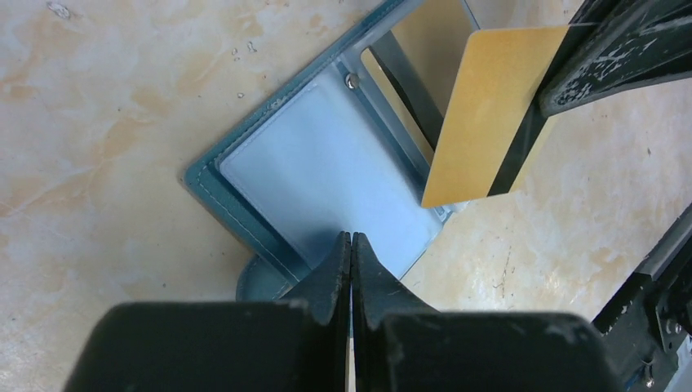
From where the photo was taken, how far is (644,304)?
0.307 m

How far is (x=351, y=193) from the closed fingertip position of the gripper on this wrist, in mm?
21

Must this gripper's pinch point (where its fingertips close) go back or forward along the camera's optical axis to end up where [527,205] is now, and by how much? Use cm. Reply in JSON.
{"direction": "forward", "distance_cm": 7.4}

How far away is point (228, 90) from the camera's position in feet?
0.434

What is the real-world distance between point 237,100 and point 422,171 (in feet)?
0.287

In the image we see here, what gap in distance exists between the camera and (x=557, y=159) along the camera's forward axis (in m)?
0.235

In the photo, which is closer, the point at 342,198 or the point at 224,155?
the point at 224,155

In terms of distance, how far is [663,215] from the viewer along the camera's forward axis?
31.9cm

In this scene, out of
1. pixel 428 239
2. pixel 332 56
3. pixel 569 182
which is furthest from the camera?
pixel 569 182

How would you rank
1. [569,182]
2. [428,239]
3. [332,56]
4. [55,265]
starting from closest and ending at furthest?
[55,265], [332,56], [428,239], [569,182]

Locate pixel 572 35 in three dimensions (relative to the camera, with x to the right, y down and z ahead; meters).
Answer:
(0.074, -0.054, 0.117)

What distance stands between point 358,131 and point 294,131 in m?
0.029

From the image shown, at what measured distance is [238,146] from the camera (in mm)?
128

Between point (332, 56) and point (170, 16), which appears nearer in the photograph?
point (170, 16)

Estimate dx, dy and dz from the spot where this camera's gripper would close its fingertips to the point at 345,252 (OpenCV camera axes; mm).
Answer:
(-2, 0, -31)

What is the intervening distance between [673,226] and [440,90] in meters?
0.325

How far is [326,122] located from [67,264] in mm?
102

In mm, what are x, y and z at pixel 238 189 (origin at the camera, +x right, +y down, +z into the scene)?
(-42, -3, 130)

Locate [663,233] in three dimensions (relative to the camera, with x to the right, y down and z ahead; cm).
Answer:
(28.8, 3.4, 32.1)

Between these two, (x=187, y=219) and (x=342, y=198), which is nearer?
(x=187, y=219)

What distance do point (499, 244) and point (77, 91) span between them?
0.700 feet

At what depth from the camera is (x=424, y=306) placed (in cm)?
7.8

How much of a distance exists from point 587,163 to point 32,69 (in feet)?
1.002

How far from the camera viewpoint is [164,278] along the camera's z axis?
0.415 ft

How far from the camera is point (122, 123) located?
0.117 m

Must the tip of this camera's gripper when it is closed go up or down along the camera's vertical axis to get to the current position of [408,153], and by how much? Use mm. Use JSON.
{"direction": "up", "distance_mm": 39}

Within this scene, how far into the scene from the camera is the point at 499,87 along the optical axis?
0.417ft
